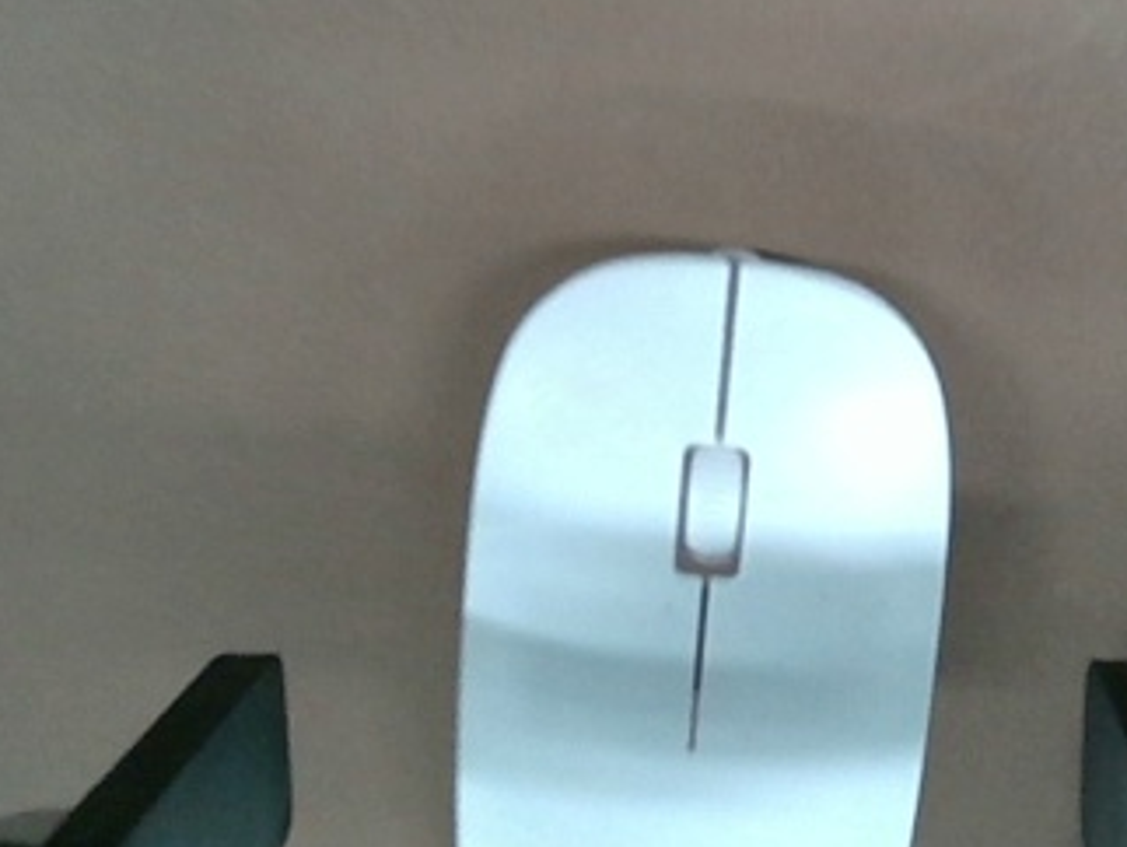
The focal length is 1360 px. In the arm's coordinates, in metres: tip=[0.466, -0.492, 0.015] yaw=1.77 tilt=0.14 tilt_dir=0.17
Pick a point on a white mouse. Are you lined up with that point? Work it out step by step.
White mouse: at (701, 649)
Spot straight below the gripper: (685, 738)
Gap right in the image ≈ 0.003 m
Gap up in the image ≈ 0.014 m
Image right, in the arm's axes = (cos(yaw), sin(yaw)) = (cos(1.77), sin(1.77)) = (-0.198, 0.980)
Image up, in the arm's axes = (-sin(yaw), cos(yaw)) = (-0.980, -0.198)
Move = gap right × image right + gap up × image up = 0.003 × (-0.198, 0.980) + 0.014 × (-0.980, -0.198) = (-0.014, 0.000) m
New position = tip + move = (0.466, -0.492) + (-0.014, 0.000) = (0.452, -0.492) m
Length of the move = √((-0.014)² + 0.000²) = 0.014 m
Lined up (within 0.02 m)? 0.014 < 0.02, so yes
